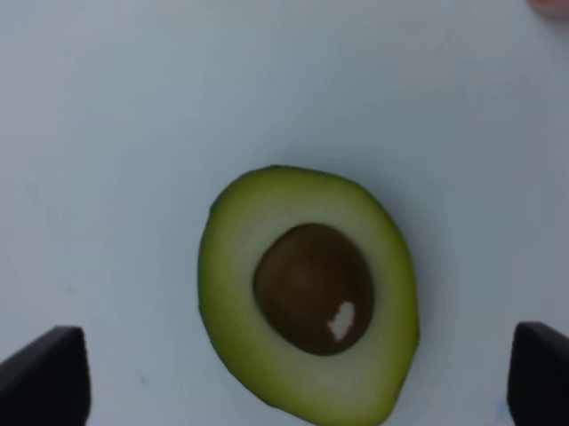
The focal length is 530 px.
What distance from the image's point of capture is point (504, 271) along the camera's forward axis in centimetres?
19.3

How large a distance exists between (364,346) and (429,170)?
0.07 meters

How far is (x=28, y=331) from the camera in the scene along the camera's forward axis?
209 millimetres

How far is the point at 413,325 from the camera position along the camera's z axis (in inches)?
6.79

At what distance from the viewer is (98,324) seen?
0.679 ft

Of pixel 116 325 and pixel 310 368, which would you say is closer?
pixel 310 368

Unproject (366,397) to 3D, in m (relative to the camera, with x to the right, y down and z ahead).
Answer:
(0.026, 0.057, 0.171)

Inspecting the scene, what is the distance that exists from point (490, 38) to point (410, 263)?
79 mm

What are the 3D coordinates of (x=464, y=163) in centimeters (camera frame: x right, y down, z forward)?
(6.2, -1.9, 18.7)

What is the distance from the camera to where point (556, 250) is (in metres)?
0.19

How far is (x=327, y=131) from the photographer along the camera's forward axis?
0.616 feet

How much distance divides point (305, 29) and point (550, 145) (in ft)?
0.30

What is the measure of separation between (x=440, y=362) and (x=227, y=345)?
8.4 centimetres

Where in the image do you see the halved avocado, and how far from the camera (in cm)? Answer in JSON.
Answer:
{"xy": [307, 293], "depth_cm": 15.5}

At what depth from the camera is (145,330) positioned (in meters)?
0.21

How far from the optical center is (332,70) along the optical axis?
18.3 cm
